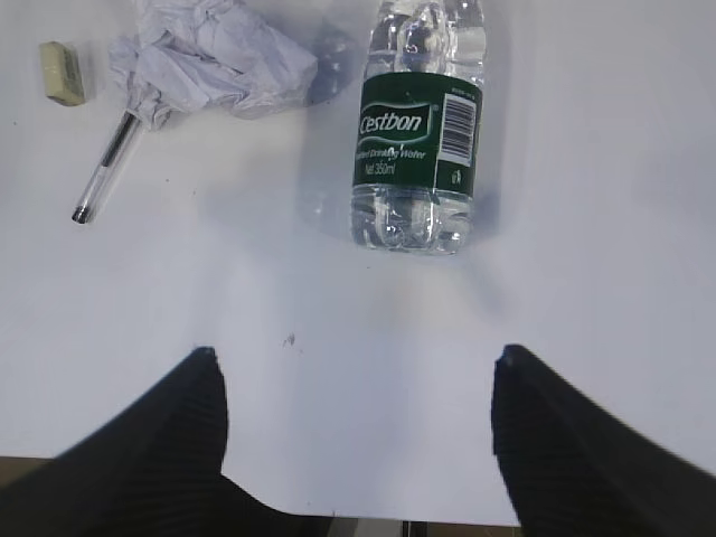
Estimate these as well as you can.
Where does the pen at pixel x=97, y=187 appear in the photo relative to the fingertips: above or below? Above
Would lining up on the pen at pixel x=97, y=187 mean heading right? No
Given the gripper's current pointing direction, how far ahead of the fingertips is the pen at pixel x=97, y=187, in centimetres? 22.8 centimetres
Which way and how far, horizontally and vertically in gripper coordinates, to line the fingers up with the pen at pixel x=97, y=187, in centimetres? Left: 15.3 centimetres / down: 3.4 centimetres
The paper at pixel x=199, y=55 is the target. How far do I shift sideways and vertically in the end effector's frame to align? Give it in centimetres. Left: 7.9 centimetres / up: 4.4 centimetres
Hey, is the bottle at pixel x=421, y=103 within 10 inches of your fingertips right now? Yes
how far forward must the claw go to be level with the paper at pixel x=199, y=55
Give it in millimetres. 216 millimetres
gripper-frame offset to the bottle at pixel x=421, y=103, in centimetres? Right: 3.4 centimetres / up: 2.8 centimetres / forward: 16.1 centimetres
